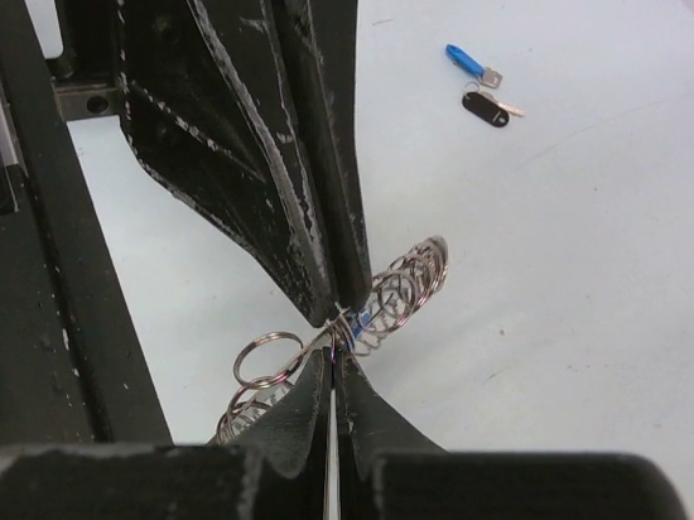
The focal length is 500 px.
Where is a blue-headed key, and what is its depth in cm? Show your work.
Pixel: (490, 78)
Edges: (445, 49), (498, 84)
Apparent span = √((498 - 445)² + (84 - 49)²) = 64 px
Physical span ≈ 6.2 cm
Depth = focal length × physical span / apparent span = 500 × 6.2 / 64 = 48.4 cm
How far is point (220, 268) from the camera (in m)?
0.364
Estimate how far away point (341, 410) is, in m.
0.098
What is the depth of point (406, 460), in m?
0.034
